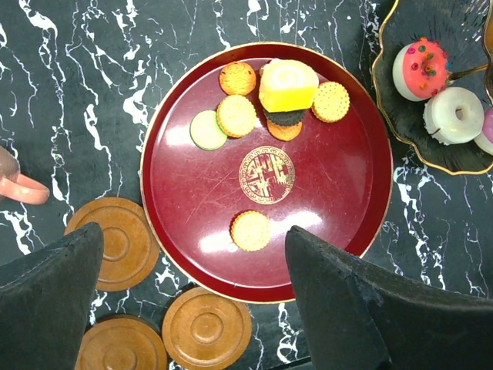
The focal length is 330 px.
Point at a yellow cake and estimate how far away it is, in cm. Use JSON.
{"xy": [289, 79], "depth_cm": 35.5}
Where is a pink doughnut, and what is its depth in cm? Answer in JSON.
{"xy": [420, 68], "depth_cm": 38.1}
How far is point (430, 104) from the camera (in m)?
0.40
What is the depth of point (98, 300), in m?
0.39
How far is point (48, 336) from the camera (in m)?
0.10
